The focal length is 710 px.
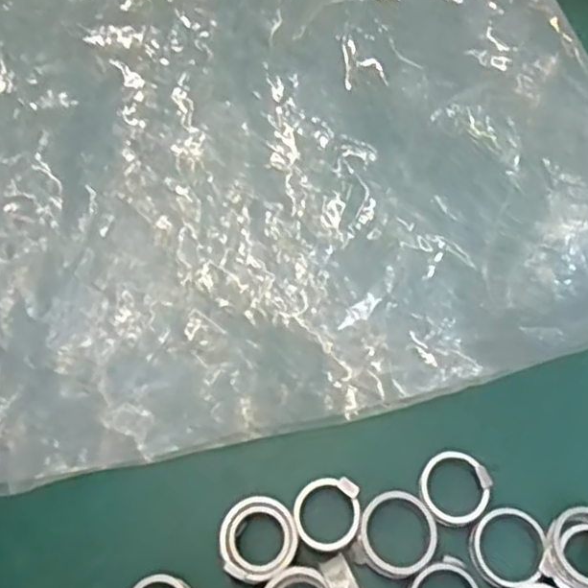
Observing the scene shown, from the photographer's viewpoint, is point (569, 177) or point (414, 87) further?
point (414, 87)

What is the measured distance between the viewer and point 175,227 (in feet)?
1.06

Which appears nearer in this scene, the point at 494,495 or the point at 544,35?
the point at 494,495

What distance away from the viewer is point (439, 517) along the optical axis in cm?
26.6

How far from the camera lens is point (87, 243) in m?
0.32

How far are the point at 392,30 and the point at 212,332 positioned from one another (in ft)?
0.56

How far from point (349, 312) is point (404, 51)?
0.424ft

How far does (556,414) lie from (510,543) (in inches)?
2.01

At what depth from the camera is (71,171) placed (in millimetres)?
335

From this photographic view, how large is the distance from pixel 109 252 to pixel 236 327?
66 millimetres

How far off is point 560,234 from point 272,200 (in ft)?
0.42

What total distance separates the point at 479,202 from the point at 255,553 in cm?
16.1

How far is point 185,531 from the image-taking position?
0.893ft

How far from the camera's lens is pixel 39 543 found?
11.03 inches

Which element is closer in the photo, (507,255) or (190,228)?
(507,255)

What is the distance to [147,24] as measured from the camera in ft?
1.23

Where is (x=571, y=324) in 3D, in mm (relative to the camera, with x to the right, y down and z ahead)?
(106, 11, 270)

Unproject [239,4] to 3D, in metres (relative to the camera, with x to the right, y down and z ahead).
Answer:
(-0.030, -0.158, 0.374)

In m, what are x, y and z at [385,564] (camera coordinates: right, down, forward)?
(0.032, 0.094, 0.260)

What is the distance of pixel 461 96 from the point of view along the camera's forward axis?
0.31m

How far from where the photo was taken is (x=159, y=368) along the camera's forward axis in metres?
0.30
